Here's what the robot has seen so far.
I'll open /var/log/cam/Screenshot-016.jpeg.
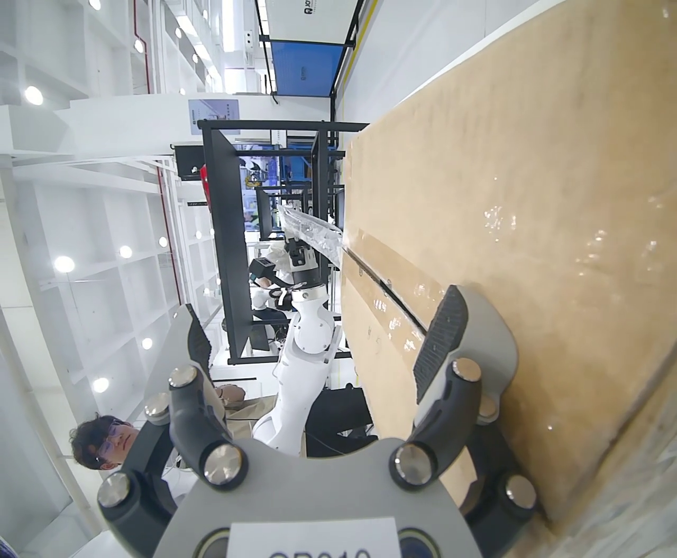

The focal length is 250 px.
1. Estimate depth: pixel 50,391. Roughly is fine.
approx. 3.0 m
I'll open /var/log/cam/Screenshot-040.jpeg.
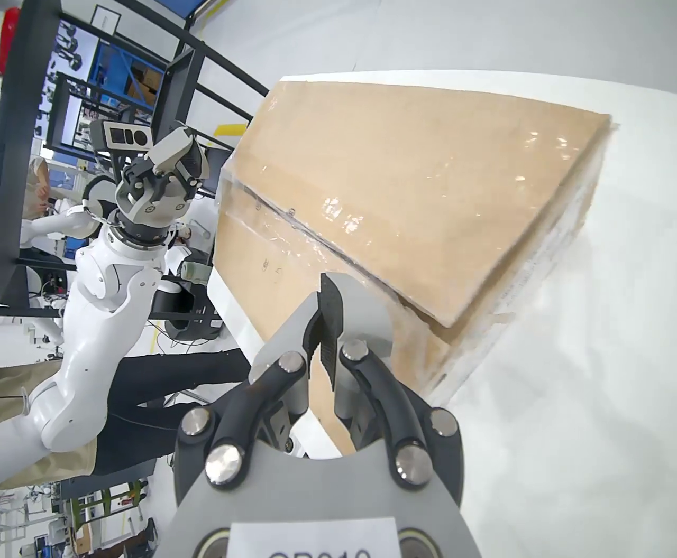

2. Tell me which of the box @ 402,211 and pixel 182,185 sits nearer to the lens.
the box @ 402,211
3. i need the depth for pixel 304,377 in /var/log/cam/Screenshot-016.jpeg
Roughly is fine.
approx. 0.5 m
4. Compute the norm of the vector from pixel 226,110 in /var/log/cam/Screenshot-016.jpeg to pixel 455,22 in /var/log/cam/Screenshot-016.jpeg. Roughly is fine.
approx. 2.9 m
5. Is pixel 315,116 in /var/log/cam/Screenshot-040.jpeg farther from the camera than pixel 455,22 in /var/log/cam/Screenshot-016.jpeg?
no
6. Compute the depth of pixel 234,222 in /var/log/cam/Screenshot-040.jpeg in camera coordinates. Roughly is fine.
approx. 0.3 m
